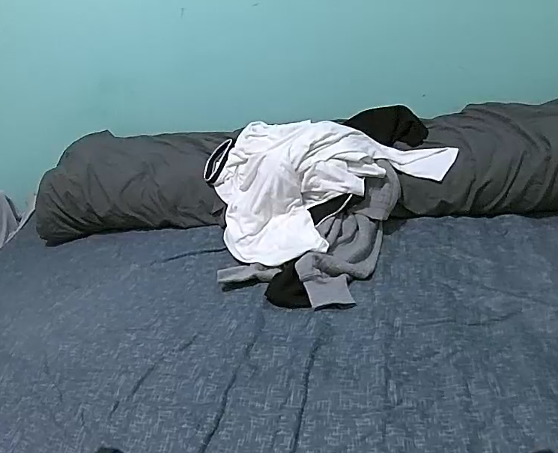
How far does the camera sit from the spot at pixel [145, 396]?
(a) 35.5 centimeters
(b) 11.7 centimeters
(c) 20.4 centimeters
(d) 62.0 centimeters

d

Tell me the distance from the viewpoint to the spot at pixel [284, 374].
(a) 105.3 centimeters
(b) 62.9 centimeters

b

Is the spot at pixel [251, 433] set back farther from the camera than the spot at pixel [285, 31]?
(a) No
(b) Yes

a

Tell which is farther away: the spot at pixel [66, 231] or the spot at pixel [426, 212].
(a) the spot at pixel [66, 231]
(b) the spot at pixel [426, 212]

a

Estimate the distance from the camera to the spot at pixel [254, 42].
(a) 75.3 centimeters
(b) 129.0 centimeters
(c) 44.0 centimeters
(d) 25.7 centimeters

b

